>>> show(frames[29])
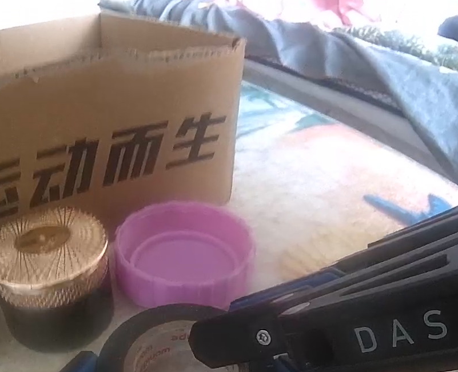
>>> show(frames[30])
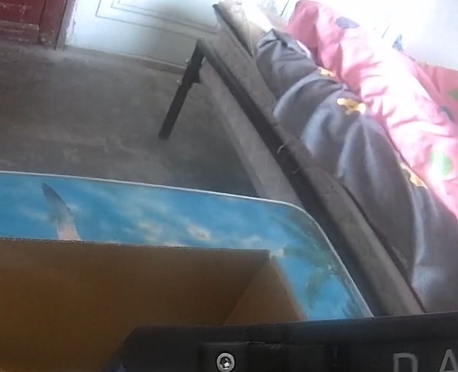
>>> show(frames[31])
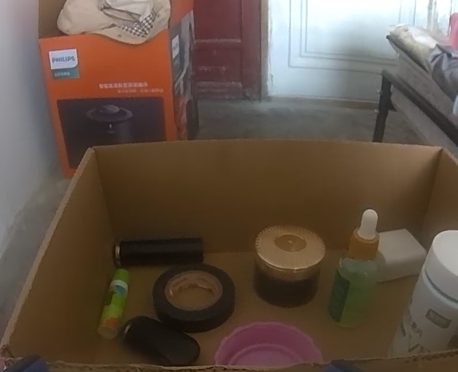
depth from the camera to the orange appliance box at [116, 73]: 1.236 m
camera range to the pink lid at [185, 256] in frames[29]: 0.230 m
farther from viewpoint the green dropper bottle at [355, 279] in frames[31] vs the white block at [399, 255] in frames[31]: The white block
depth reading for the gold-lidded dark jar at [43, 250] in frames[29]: 0.164 m
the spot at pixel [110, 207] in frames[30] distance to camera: 0.377 m
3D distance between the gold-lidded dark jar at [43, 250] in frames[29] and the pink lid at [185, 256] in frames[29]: 0.085 m
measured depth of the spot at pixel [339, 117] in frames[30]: 0.688 m
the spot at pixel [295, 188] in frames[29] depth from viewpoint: 0.320 m
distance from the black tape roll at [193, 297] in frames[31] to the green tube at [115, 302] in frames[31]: 0.063 m
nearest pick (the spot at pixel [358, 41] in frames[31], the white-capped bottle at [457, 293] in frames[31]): The white-capped bottle at [457, 293] in frames[31]
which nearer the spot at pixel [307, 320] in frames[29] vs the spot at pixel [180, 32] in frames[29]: The spot at pixel [307, 320] in frames[29]
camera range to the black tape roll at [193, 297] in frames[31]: 0.332 m
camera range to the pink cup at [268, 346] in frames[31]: 0.282 m
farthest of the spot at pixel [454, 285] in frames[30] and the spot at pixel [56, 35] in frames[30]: The spot at pixel [56, 35] in frames[30]
